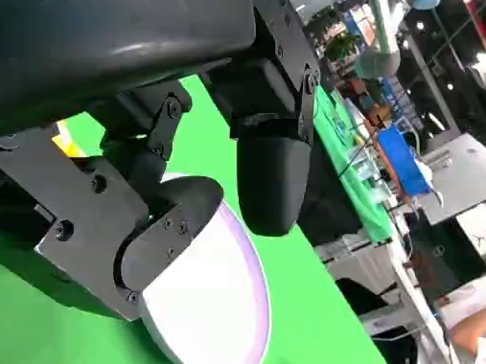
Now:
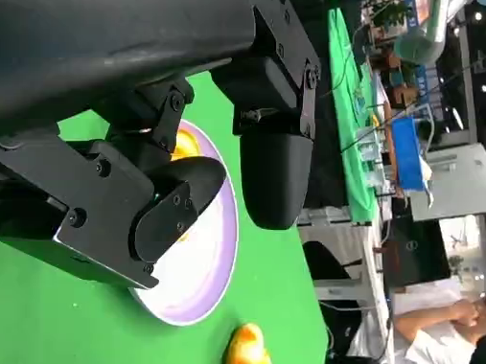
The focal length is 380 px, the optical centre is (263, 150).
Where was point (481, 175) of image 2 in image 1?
[479, 161]
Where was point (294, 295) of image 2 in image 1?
[341, 330]
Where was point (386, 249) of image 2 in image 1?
[415, 263]
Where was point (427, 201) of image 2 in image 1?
[437, 201]
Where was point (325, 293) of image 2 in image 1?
[371, 328]
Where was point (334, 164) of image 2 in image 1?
[336, 191]
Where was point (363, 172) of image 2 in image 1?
[367, 191]
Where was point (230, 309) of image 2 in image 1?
[281, 358]
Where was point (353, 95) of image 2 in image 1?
[332, 120]
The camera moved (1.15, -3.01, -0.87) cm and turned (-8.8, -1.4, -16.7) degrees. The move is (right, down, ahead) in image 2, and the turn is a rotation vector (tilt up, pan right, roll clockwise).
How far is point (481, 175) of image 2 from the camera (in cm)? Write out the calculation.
Match in image 1: (479, 161)
Lens distortion: small
Without the rotation = (479, 161) rotated by (8.8, 1.4, 16.7) degrees = (486, 167)
Parallax in y = 167 − 175 = -8 px, too small to triangulate
Estimated depth ≈ 148.2 cm
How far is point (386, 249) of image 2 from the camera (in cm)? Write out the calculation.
Match in image 1: (415, 263)
Lens distortion: small
Without the rotation = (415, 263) rotated by (8.8, 1.4, 16.7) degrees = (390, 242)
Parallax in y = 242 − 249 = -7 px, too small to triangulate
Estimated depth ≈ 151.0 cm
